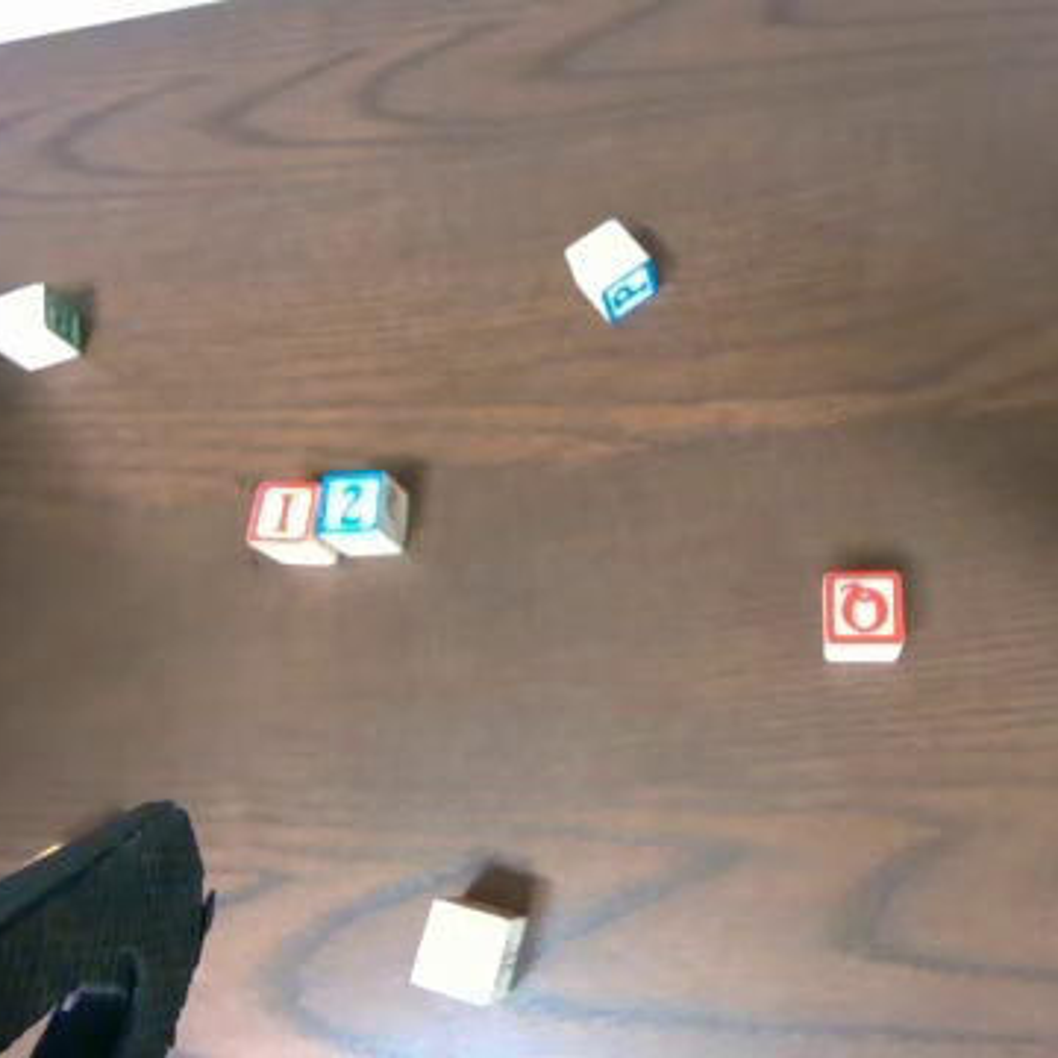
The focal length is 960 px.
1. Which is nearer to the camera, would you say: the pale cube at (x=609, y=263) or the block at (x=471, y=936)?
the block
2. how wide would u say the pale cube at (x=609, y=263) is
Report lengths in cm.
approximately 3.5 cm
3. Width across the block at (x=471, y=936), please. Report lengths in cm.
approximately 3.5 cm
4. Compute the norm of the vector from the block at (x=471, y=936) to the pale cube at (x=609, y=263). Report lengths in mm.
approximately 298 mm
